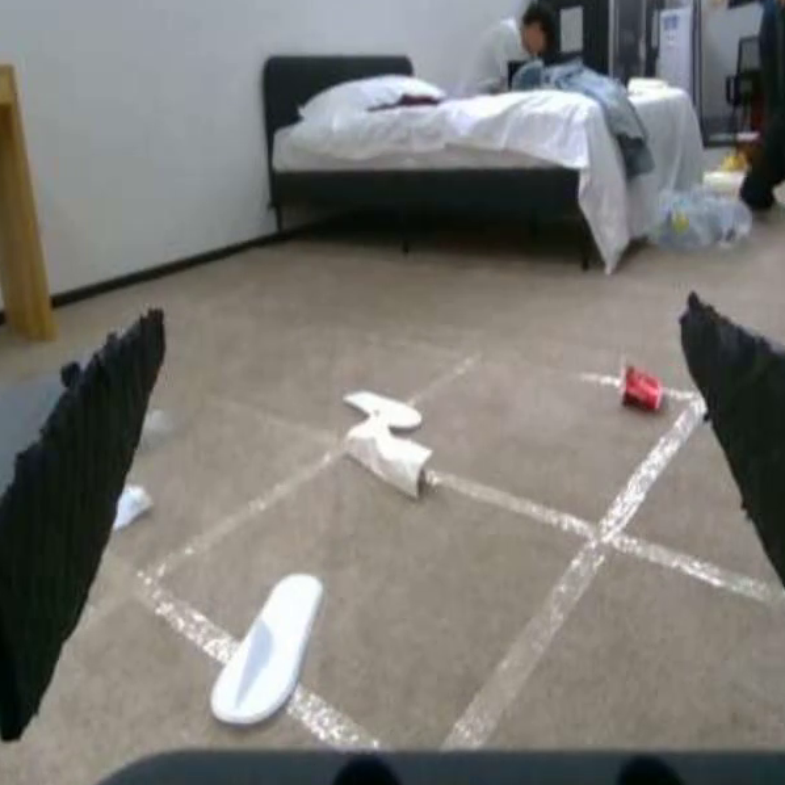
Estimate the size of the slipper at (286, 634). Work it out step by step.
True span ≈ 25.2 cm
Endpoints: (232, 723), (319, 583)
Apparent span = sqrt((319 - 232)^2 + (723 - 583)^2) = 165 px
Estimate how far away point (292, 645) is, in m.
0.929
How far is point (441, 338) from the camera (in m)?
2.108
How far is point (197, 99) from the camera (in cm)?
340.9
